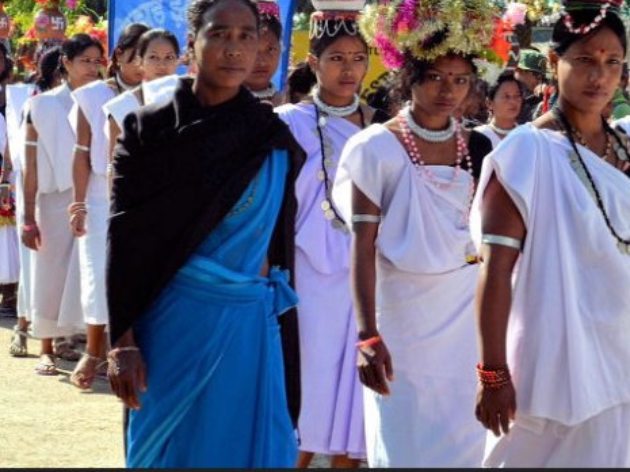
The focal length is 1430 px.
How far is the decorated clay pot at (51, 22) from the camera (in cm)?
1207.8
